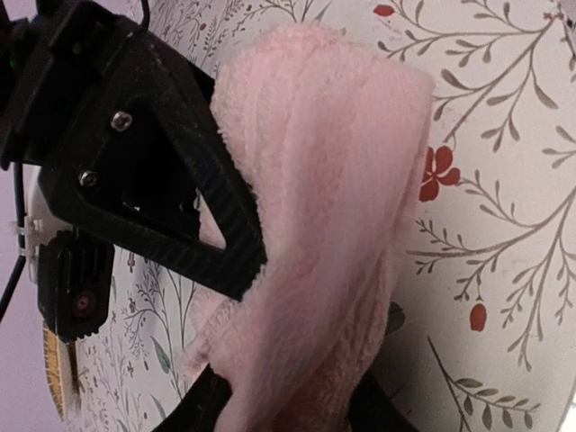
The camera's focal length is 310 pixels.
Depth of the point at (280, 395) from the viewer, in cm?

6.8 cm

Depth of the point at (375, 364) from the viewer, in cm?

9.5 cm

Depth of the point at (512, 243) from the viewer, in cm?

7.4 cm

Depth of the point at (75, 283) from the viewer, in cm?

11.8 cm

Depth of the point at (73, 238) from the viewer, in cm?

11.9 cm

